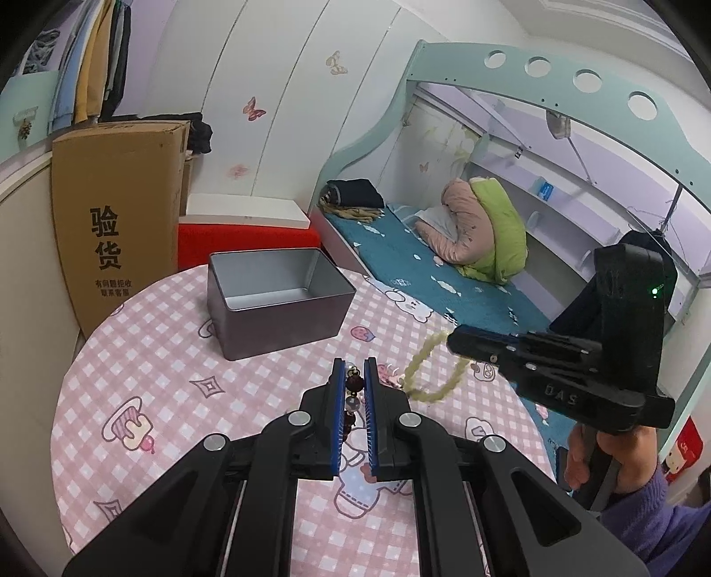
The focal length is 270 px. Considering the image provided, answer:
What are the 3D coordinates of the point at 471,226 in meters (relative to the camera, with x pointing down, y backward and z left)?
(-0.405, -1.433, -0.648)

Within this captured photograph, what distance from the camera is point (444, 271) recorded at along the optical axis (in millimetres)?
1431

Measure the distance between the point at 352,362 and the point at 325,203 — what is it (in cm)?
136.6

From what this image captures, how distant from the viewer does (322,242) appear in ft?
5.064

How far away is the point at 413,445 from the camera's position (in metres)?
0.072

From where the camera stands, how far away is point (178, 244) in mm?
1046

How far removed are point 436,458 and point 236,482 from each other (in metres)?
0.057

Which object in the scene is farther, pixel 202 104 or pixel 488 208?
pixel 488 208

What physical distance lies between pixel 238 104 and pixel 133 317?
1349 mm

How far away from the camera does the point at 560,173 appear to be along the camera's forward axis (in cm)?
136.7

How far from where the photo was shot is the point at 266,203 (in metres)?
1.413

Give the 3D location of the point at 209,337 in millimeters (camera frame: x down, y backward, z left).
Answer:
(42, -263, 159)

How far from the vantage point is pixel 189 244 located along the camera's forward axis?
1.077 metres

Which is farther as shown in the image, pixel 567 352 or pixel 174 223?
pixel 174 223

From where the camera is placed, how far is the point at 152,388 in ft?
0.620

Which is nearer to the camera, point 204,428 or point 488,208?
point 204,428

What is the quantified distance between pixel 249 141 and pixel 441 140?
1.325 metres

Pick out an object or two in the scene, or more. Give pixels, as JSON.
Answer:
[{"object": "tin", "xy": [276, 302]}]
